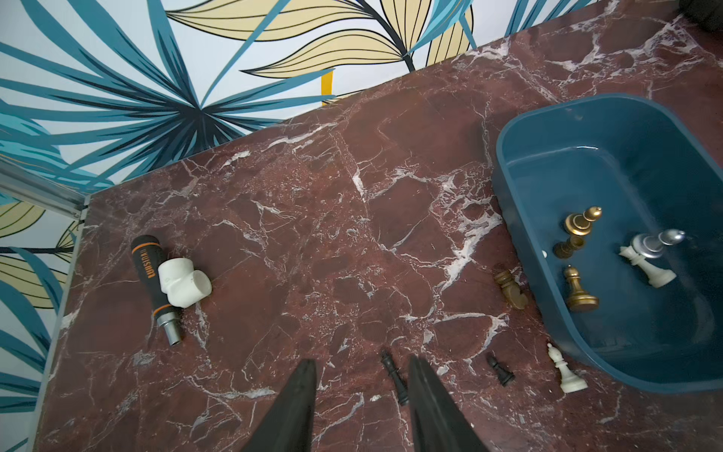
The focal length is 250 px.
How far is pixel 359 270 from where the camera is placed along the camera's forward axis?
0.311 meters

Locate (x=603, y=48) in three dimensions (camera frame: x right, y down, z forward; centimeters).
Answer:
(35.3, -24.0, 36.7)

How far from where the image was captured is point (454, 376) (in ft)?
0.832

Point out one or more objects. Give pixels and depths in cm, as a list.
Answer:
- driver handle (156, 281): 32.6 cm

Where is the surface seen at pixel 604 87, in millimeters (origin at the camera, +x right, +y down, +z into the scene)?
(332, -175, 344)

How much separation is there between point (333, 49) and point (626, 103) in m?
0.365

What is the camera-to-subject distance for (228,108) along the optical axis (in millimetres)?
414

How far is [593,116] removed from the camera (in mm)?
288

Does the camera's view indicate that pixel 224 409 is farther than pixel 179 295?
No

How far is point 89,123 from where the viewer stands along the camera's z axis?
37.8 cm

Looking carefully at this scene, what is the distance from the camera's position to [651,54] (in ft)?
1.144

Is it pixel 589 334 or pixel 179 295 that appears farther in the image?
pixel 179 295

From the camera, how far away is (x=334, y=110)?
419 millimetres

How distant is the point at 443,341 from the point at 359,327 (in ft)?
0.299

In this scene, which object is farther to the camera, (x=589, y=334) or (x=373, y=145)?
(x=373, y=145)

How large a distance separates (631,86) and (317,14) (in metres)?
0.430

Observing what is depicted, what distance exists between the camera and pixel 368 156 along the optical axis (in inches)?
14.64

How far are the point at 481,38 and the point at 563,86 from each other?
159 millimetres
